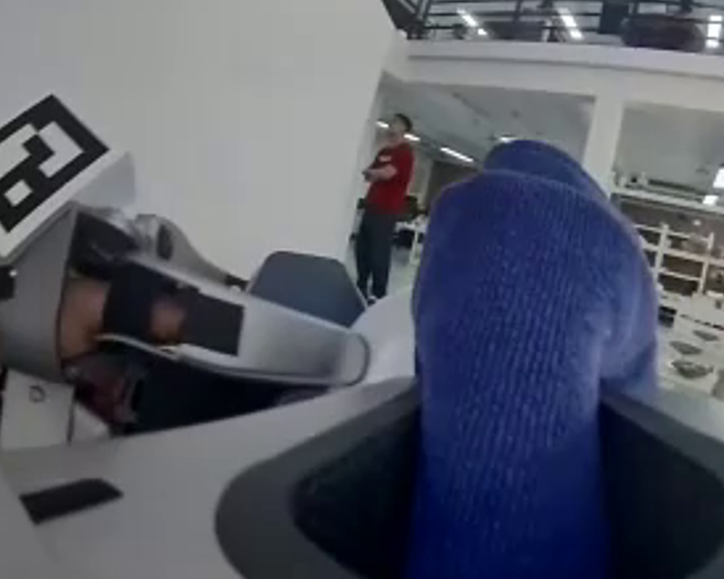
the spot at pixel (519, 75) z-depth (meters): 3.125
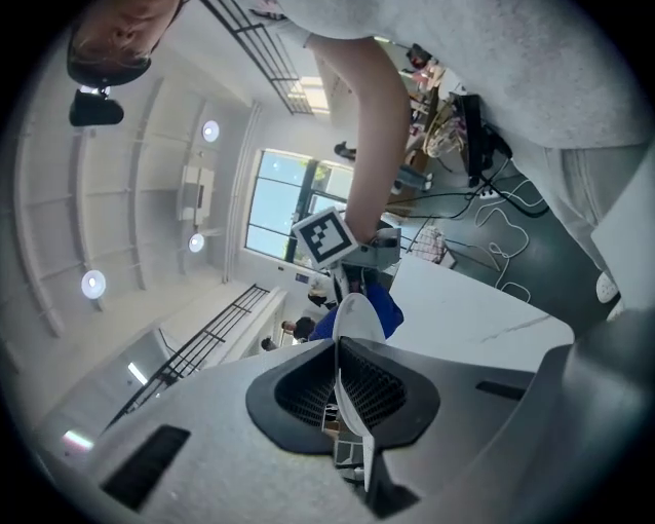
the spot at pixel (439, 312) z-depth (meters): 0.398
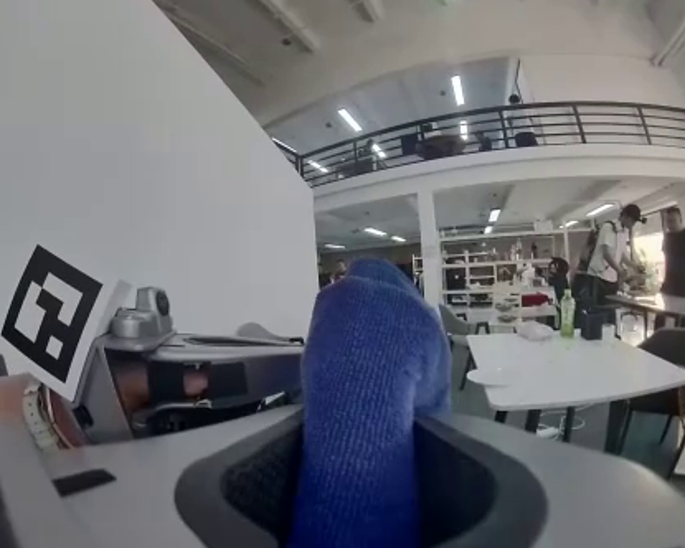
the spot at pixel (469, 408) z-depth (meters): 1.678
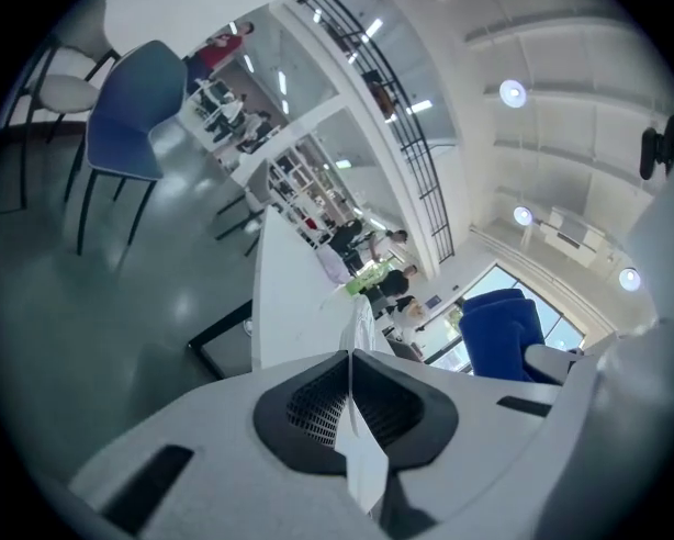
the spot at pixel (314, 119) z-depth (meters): 2.188
